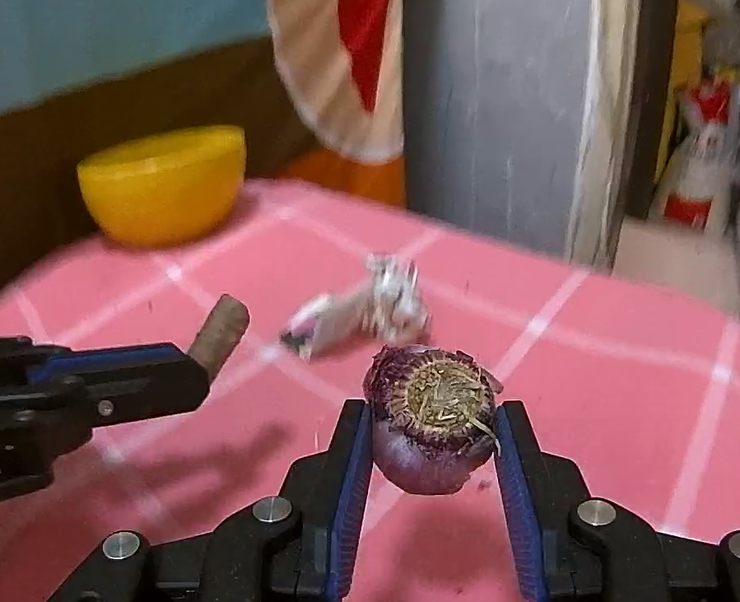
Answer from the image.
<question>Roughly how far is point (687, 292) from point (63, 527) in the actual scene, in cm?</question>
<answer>Close to 127.5 cm.</answer>
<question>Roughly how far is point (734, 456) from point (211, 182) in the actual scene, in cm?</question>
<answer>Close to 34.8 cm.</answer>
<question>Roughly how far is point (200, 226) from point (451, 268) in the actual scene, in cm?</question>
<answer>Close to 18.3 cm.</answer>
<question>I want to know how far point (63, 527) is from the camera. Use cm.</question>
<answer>About 17.1 cm from the camera.</answer>
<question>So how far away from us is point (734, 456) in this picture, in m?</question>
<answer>About 0.165 m.</answer>
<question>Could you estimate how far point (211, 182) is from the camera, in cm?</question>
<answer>Point (211, 182) sits about 33.6 cm away.</answer>
